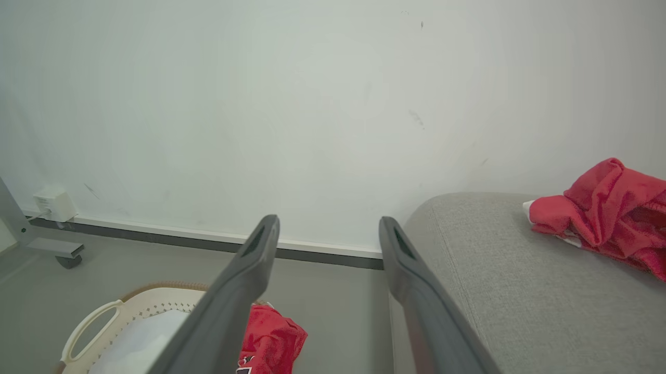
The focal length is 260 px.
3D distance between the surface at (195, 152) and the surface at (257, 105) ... 0.21 m
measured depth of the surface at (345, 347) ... 0.55 m
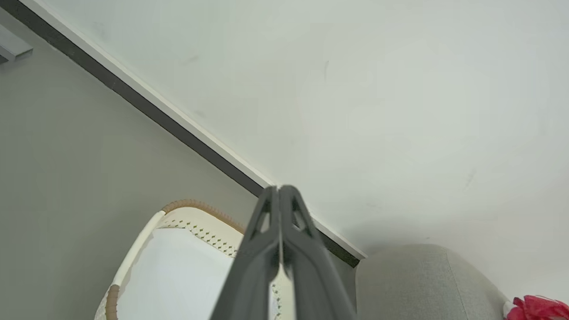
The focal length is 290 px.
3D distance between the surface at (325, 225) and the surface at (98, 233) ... 0.56 m
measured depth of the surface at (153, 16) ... 0.55 m
